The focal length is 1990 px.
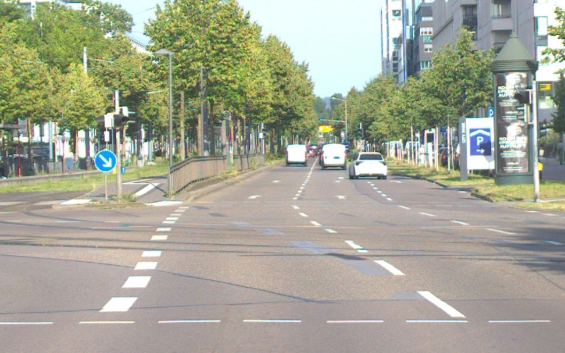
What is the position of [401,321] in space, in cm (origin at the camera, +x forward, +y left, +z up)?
(1722, -103, -125)

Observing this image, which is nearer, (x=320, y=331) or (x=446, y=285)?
(x=320, y=331)

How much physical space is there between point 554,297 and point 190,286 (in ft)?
13.5

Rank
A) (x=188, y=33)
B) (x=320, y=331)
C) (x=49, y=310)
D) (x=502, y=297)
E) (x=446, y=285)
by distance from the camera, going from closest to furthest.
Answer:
1. (x=320, y=331)
2. (x=49, y=310)
3. (x=502, y=297)
4. (x=446, y=285)
5. (x=188, y=33)

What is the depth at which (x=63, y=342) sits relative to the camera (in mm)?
15622

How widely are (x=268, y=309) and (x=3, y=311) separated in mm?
2444

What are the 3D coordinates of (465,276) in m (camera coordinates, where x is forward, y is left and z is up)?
(22.49, -2.08, -1.12)

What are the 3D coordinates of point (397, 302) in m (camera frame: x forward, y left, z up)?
(19.19, -1.11, -1.20)

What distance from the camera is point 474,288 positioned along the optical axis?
68.2 feet

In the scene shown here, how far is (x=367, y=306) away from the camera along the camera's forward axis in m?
18.7

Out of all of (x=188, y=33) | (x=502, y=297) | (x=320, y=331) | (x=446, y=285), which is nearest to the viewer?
(x=320, y=331)

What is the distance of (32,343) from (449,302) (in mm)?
5050

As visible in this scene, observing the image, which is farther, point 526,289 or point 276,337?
point 526,289

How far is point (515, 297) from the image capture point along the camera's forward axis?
65.0 ft

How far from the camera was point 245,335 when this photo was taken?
16.2 meters

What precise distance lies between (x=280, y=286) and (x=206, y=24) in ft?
173

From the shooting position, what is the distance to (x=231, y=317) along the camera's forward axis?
17889mm

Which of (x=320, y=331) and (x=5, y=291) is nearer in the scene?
(x=320, y=331)

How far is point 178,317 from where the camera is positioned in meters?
17.8

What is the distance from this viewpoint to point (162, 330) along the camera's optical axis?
1663 centimetres

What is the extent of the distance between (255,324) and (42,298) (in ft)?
12.0

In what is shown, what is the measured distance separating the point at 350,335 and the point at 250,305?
293 centimetres

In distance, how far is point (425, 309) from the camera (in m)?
18.5
